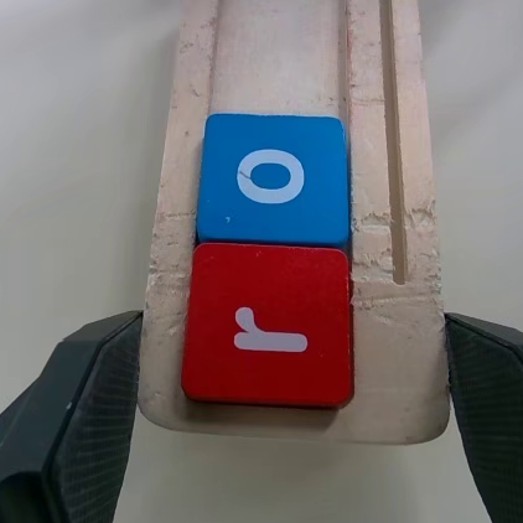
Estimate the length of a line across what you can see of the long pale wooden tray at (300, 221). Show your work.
True span ≈ 6.0 cm
Endpoints: (155, 221), (434, 221)
Apparent span = 434 - 155 = 279 px
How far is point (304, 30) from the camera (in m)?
0.120
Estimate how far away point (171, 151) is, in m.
0.114
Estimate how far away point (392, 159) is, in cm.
10.9
